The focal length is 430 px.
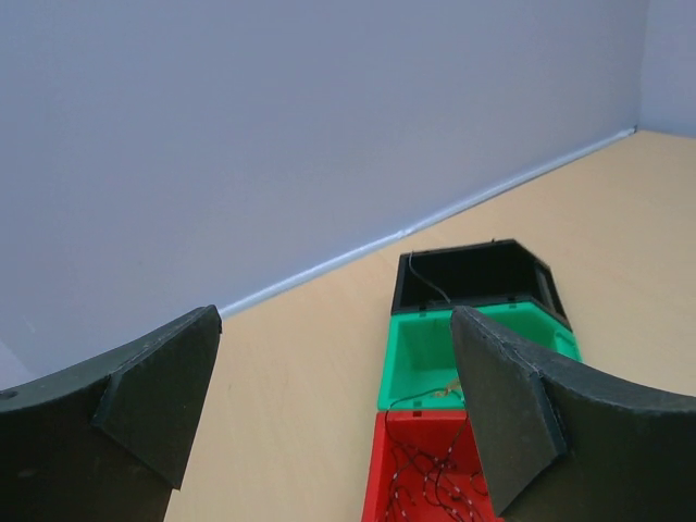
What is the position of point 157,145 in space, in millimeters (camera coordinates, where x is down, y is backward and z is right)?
(-161, -559, -256)

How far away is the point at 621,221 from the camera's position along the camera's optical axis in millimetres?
600

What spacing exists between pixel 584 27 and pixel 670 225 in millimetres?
395

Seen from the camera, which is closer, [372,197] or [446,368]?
[446,368]

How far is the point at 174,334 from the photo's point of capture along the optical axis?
0.11 metres

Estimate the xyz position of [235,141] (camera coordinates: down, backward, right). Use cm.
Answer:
(-17.5, -59.5, -16.2)

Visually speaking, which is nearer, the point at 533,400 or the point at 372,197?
the point at 533,400

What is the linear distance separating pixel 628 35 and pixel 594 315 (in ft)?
1.99

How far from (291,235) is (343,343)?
0.732ft

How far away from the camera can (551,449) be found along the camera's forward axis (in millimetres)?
76

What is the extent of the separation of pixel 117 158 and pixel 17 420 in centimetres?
57.5

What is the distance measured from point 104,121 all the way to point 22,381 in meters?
0.39

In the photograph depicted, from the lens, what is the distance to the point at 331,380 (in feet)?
1.64

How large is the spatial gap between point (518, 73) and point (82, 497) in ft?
2.67

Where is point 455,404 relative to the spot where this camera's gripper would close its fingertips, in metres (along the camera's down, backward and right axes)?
(0.093, -0.190, 0.089)

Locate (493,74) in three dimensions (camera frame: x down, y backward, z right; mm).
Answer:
(-320, -702, 236)

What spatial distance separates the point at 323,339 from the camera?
56.5 cm

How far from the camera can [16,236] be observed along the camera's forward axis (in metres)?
0.54

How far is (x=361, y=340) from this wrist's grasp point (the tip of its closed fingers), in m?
0.40

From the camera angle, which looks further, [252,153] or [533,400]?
[252,153]

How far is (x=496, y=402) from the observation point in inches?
4.14

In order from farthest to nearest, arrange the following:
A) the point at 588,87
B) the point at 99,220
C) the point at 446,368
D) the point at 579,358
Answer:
the point at 588,87 → the point at 99,220 → the point at 446,368 → the point at 579,358

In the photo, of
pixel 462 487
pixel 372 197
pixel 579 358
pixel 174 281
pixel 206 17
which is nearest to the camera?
pixel 462 487

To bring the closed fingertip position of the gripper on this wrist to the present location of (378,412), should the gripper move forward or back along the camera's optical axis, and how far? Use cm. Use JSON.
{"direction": "forward", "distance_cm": 20.1}

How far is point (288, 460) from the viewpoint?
42.6cm

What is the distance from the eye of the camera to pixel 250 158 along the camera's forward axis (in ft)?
2.01

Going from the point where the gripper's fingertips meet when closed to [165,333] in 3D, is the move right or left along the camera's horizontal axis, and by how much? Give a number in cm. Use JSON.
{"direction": "left", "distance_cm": 4.4}
